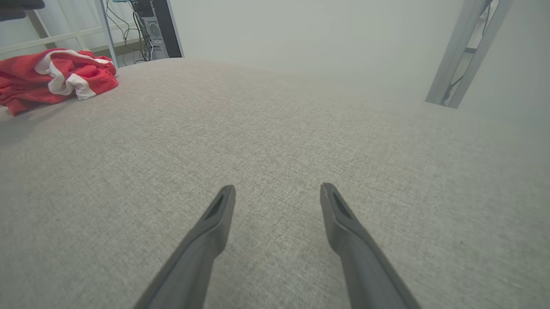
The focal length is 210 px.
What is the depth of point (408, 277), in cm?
9.0
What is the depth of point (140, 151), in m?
0.172
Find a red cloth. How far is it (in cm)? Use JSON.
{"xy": [43, 77], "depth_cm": 25.7}
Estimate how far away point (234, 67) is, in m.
0.368
